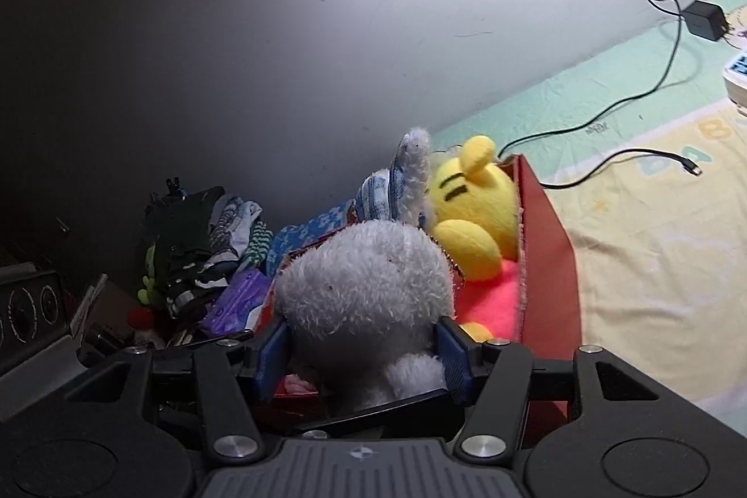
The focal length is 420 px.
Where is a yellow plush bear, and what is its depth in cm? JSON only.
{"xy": [475, 199], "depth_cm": 27.2}
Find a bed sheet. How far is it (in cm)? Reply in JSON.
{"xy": [699, 273], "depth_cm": 26.4}
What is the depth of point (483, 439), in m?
0.058
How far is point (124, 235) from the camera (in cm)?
139.1
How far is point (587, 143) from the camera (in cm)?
47.4
